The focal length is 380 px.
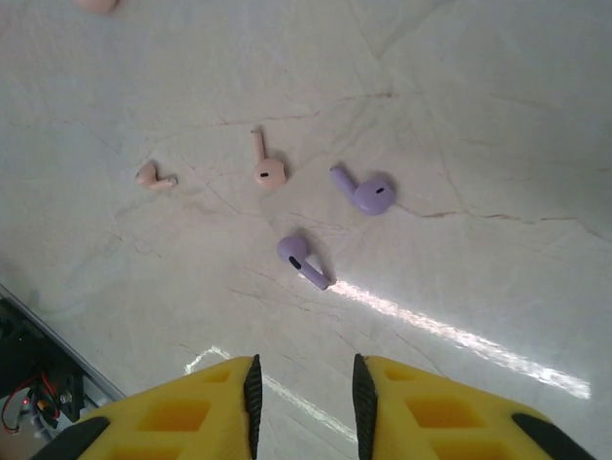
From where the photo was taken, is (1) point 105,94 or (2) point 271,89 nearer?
(2) point 271,89

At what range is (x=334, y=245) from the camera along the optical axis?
187 millimetres

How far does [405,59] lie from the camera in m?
0.153

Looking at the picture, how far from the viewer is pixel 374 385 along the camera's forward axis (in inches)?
2.83

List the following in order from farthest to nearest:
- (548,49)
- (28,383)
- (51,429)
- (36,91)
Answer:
(51,429) → (28,383) → (36,91) → (548,49)

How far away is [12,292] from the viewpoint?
46.3 centimetres

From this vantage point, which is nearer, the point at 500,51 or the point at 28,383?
the point at 500,51

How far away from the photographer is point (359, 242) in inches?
7.06

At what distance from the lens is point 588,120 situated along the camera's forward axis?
12.5 centimetres

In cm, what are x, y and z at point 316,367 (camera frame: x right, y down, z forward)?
(0.6, 7.5, 20.8)

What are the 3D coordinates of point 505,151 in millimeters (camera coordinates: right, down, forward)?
(73, -29, 139)

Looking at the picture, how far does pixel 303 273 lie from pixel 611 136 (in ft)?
0.422

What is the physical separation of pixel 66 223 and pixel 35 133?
89 millimetres

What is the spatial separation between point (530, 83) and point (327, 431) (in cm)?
19.2

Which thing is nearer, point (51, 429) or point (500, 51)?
point (500, 51)

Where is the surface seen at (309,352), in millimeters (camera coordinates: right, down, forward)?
(2, 67, 209)

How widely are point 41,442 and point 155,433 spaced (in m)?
0.549

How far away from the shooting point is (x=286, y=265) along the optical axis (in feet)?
0.679

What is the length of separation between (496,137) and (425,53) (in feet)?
0.140

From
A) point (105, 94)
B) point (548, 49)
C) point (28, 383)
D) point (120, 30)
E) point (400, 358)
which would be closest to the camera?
point (548, 49)

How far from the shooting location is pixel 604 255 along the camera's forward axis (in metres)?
0.128

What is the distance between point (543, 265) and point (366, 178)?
0.251ft

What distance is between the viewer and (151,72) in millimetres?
242
